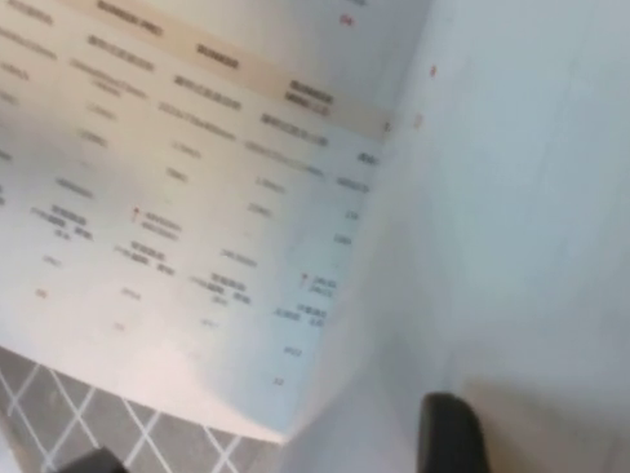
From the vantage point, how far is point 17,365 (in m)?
0.503

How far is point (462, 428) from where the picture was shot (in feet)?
0.338

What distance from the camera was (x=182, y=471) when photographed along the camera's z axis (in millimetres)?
404

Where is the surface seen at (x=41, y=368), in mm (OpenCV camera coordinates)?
(-169, 82, 486)

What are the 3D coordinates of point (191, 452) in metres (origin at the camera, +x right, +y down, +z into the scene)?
(-0.063, 0.110, 0.399)

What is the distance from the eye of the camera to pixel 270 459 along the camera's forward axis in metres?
0.361

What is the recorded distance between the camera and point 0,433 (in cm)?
51.0

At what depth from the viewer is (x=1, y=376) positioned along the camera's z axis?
0.518m

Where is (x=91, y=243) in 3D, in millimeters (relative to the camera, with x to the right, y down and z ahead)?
(-60, 2, 211)

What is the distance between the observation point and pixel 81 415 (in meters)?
0.461

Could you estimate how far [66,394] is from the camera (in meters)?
0.470

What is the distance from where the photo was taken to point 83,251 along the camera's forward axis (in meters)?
0.212
